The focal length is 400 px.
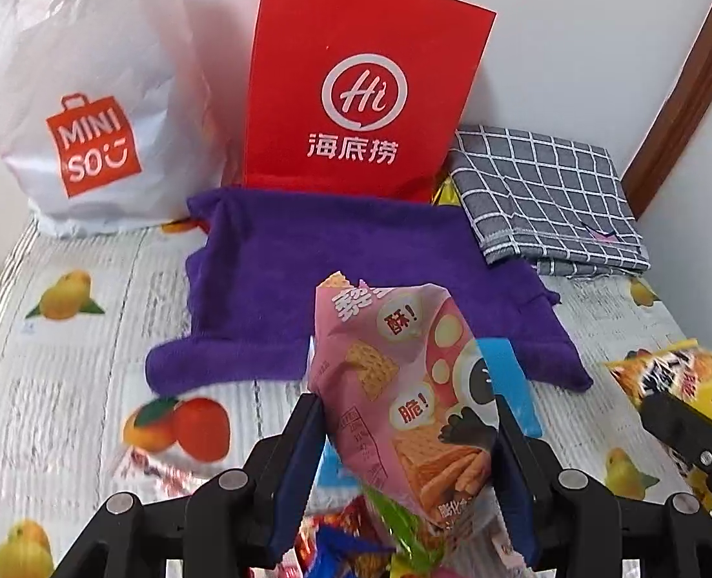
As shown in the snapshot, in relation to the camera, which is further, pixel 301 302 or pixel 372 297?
pixel 301 302

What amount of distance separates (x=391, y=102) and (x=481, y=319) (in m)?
0.239

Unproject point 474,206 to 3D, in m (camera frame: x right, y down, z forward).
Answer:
(0.136, -0.097, 0.442)

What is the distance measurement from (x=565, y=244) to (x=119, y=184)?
0.506m

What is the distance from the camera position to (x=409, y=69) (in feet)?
1.134

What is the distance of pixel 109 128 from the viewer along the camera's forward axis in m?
0.293

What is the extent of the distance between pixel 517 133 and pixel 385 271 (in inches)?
12.87

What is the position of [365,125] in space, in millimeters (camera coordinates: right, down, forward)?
(6, -169, 386)

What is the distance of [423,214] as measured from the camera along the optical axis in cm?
45.4

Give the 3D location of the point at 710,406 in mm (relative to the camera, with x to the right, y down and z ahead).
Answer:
(134, 45, 101)

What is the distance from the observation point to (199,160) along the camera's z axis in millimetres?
374

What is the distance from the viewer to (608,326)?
0.422 meters

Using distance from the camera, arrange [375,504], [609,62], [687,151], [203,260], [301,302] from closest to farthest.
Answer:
[375,504] → [203,260] → [301,302] → [609,62] → [687,151]

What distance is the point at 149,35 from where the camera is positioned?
0.796ft

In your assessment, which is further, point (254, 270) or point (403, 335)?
point (254, 270)

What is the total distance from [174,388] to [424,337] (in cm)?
23.2

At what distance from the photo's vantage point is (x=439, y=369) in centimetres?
10.2

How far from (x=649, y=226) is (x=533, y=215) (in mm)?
396

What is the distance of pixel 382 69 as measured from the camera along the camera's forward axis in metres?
0.342

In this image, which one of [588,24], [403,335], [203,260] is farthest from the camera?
[588,24]

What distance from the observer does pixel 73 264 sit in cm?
33.5

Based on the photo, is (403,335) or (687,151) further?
(687,151)

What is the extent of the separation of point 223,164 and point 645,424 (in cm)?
44.1
